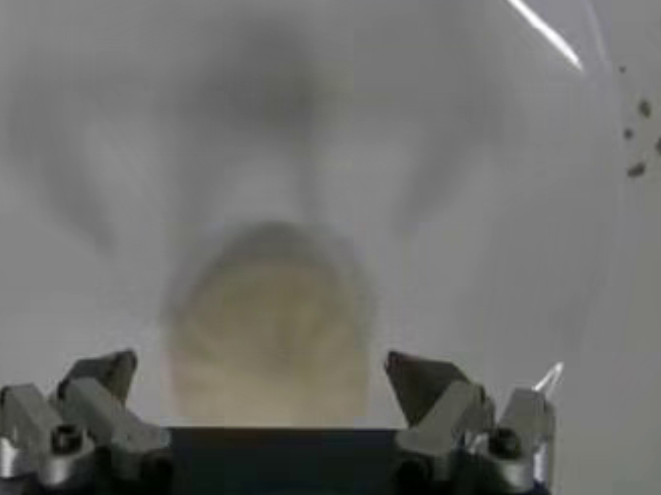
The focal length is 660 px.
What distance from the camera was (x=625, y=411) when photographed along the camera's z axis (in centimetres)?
34.8

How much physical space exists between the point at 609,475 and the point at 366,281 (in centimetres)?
16.0

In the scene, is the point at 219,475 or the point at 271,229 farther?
the point at 271,229

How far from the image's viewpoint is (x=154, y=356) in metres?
0.277

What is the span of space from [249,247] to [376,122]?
0.078 m

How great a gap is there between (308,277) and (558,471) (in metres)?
0.159

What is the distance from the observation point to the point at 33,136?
0.826 feet

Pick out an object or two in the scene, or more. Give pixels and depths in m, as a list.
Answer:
- plate (23,97): 0.248 m
- baozi (275,320): 0.287 m

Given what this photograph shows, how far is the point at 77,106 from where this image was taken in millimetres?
255

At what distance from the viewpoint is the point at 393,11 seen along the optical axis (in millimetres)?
286

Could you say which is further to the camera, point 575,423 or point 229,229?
point 575,423

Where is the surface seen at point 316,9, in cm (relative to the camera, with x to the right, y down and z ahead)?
(-0.7, -10.1, 27.8)

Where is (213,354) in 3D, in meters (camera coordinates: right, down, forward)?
(-0.051, 0.046, 0.281)

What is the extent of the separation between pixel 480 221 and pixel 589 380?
0.098 m

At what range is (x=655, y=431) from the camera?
13.97 inches

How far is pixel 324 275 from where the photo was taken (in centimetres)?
29.4

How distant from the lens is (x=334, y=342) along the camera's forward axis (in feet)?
0.974

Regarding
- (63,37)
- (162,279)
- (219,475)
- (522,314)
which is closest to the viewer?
(219,475)
